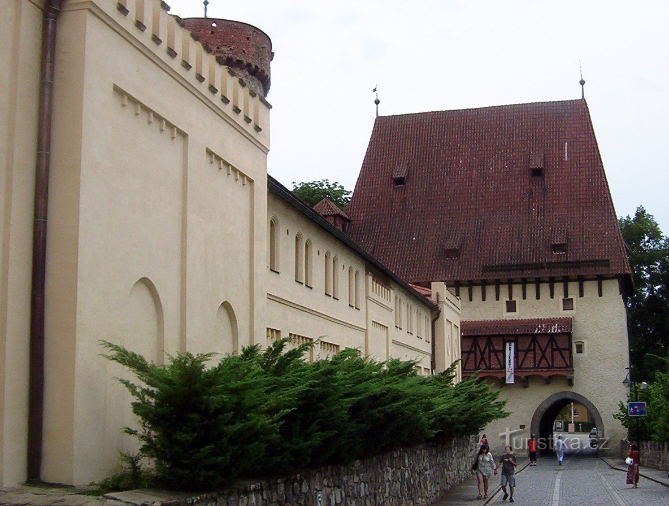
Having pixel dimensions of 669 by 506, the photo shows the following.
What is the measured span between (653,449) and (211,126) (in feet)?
105

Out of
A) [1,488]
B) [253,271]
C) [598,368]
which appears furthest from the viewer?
[598,368]

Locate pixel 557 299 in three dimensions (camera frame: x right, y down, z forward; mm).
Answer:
(12749, 2634, 56094)

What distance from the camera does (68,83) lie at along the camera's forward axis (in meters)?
10.0

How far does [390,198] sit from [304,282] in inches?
1545

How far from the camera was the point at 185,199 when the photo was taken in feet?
41.4

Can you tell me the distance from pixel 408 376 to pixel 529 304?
40169 millimetres

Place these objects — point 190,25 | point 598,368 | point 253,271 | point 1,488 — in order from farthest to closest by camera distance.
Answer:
point 598,368
point 190,25
point 253,271
point 1,488

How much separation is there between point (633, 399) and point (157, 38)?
130 ft

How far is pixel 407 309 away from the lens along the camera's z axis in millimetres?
37531

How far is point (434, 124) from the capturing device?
6475 centimetres

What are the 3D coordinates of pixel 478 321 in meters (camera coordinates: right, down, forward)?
(8.36, 3.97, 56.78)

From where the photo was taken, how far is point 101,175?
1041cm

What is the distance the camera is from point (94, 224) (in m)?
10.2

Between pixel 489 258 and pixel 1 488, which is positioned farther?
pixel 489 258

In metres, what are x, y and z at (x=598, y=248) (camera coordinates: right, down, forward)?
(15.06, -0.24, 55.91)

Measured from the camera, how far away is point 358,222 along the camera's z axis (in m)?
62.2

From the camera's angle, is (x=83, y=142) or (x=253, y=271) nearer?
(x=83, y=142)

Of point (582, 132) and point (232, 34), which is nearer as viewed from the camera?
point (232, 34)

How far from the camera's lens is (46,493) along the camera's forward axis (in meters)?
8.84

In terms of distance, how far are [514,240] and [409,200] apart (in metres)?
7.63

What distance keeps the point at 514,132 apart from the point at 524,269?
10.6m

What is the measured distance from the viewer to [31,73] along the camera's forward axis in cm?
980
